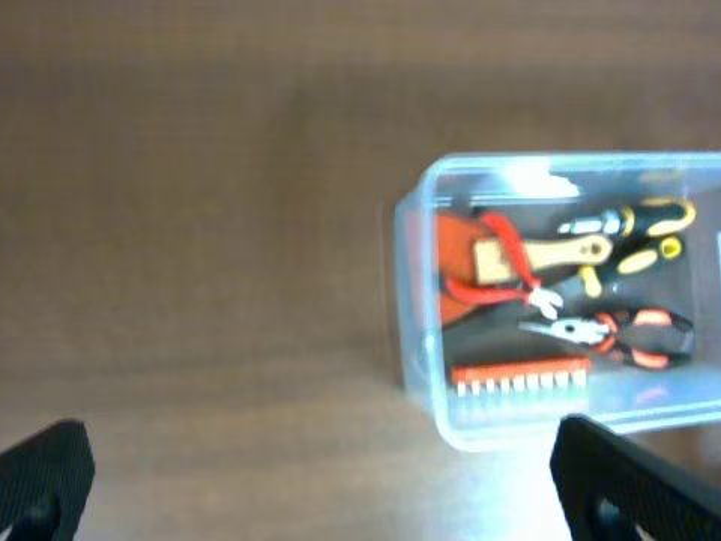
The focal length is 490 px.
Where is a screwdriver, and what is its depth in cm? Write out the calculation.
Location: (660, 217)
Endpoints: (583, 217), (694, 217)
Size in pixels = 694 − 583 = 111 px
Physical size ≈ 9.6 cm
Depth = focal length × physical size / size in pixels = 490 × 9.6 / 111 = 42.4 cm
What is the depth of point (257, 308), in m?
0.38
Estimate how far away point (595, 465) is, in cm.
8.1
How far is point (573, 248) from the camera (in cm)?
41.3
